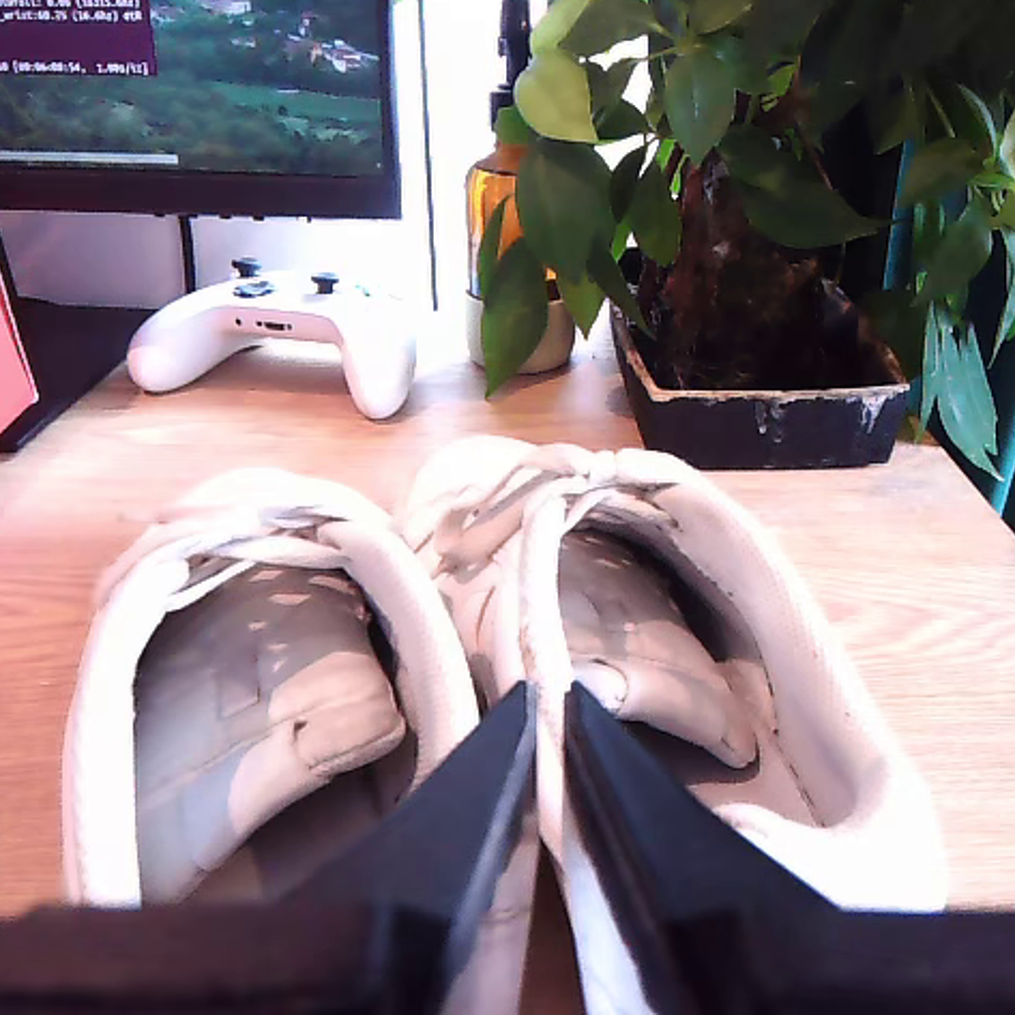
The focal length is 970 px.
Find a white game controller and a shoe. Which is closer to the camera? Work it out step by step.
White game controller: at (230, 316), depth ≈ 52.4 cm
Shoe: at (273, 683), depth ≈ 22.7 cm
Comparison: 22.7 < 52.4
Closer to the camera: shoe
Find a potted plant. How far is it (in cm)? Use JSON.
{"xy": [1003, 86], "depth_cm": 43.3}
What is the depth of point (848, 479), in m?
0.456
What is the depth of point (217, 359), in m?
0.547
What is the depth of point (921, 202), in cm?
45.0
